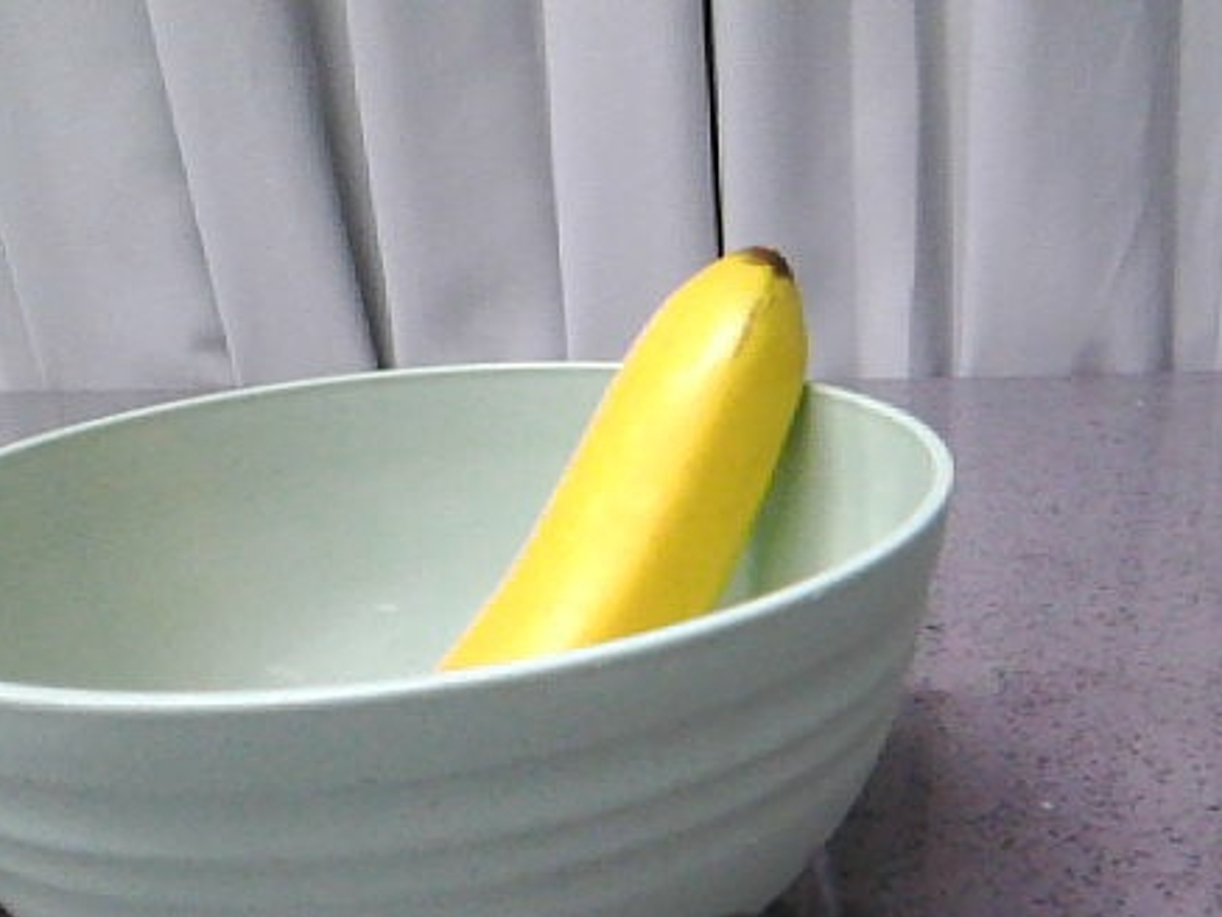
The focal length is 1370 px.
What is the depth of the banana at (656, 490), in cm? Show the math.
Real size ≈ 4.2 cm
Edges: (579, 443), (744, 544)
Size in the image = sqrt((744 - 579)^2 + (544 - 443)^2) = 193 px
Depth = focal length * real size / size in the image = 1370 * 4.2 / 193 = 29.8 cm
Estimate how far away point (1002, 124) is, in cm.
69.9
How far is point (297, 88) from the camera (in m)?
0.725
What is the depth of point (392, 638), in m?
0.346
